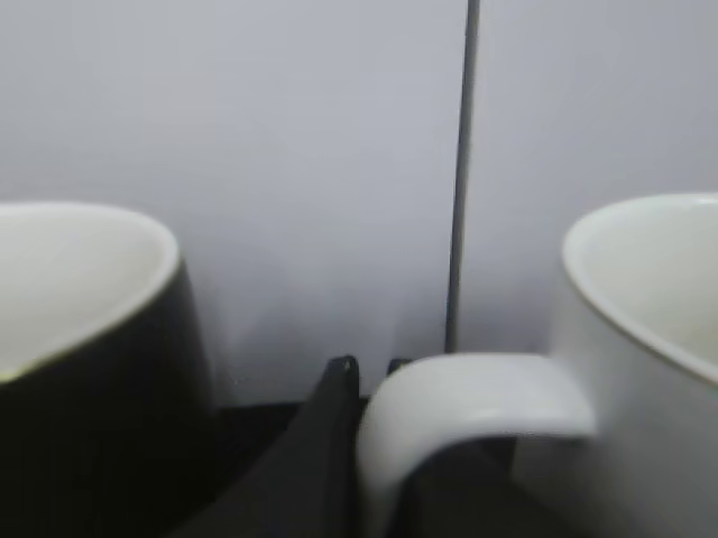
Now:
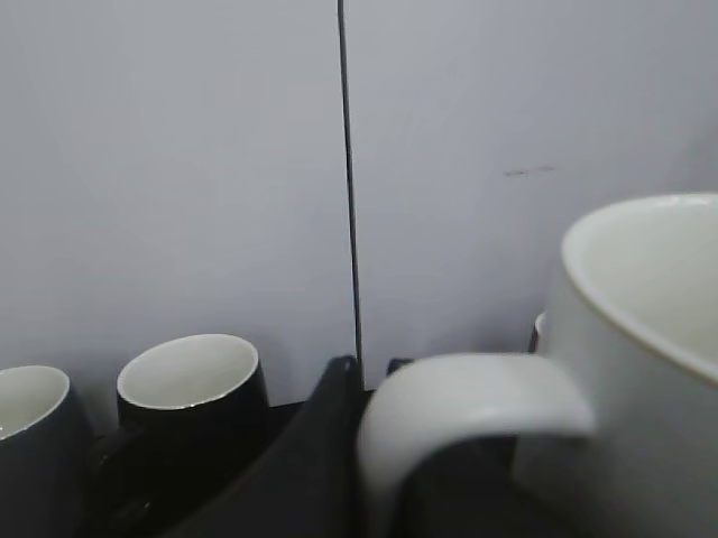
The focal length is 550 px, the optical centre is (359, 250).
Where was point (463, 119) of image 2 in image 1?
out of view
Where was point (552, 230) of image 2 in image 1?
out of view
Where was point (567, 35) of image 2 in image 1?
out of view
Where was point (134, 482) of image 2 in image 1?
out of view
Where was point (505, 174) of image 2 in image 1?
out of view
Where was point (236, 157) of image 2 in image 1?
out of view
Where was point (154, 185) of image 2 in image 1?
out of view
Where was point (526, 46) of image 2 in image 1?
out of view
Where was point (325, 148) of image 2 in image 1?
out of view
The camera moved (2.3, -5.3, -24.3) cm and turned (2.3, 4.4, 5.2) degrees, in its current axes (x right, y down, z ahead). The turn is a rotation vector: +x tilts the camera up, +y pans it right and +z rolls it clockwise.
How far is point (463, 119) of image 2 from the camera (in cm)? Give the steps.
Same point in image 1: out of view, so can't triangulate
Depth by eye ~ 38.8 cm
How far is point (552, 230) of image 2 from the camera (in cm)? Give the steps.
Same point in image 1: out of view, so can't triangulate
Depth by eye ~ 42.5 cm
